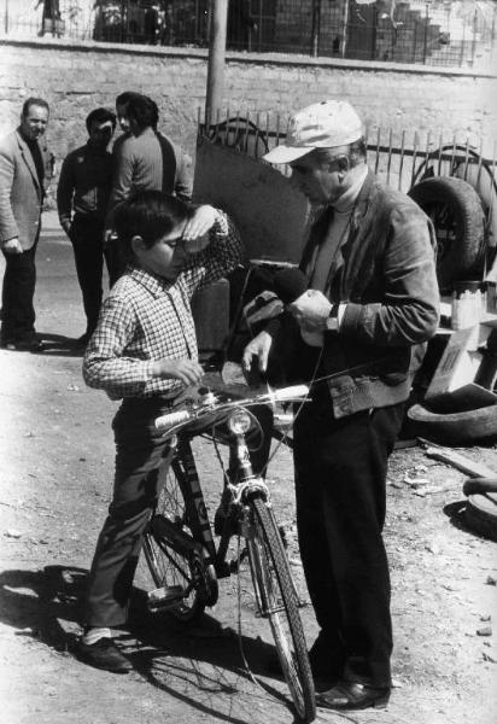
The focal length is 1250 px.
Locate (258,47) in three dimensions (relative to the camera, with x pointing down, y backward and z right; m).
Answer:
(-5.64, -22.38, 0.18)

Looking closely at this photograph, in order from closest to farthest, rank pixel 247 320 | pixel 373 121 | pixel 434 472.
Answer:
pixel 247 320, pixel 434 472, pixel 373 121

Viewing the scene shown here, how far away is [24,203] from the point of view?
9172 millimetres

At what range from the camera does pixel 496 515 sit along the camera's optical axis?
5.73 m

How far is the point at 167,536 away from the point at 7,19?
16.4m

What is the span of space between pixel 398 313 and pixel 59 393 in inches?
179

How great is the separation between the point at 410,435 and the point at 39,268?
7.04m

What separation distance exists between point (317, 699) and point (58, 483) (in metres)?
2.52

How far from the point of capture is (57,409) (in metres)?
7.64

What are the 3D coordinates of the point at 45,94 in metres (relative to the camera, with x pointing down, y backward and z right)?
(-4.05, -18.91, -3.08)

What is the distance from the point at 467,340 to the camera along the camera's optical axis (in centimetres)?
766

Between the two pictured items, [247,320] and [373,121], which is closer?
[247,320]

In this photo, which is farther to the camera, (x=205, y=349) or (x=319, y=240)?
(x=205, y=349)

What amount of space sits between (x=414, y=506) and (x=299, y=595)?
1.29 metres

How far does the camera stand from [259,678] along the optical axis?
14.1ft

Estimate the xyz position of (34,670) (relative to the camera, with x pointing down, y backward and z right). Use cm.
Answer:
(105, -423, -73)

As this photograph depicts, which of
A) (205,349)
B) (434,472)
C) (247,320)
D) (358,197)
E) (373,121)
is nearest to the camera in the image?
(358,197)

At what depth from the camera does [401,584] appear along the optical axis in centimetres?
526

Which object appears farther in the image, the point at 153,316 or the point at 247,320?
the point at 247,320

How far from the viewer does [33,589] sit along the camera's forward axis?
4910mm

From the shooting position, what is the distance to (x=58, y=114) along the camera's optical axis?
62.1ft

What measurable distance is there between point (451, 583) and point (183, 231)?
80.4 inches

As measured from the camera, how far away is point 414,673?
14.6ft
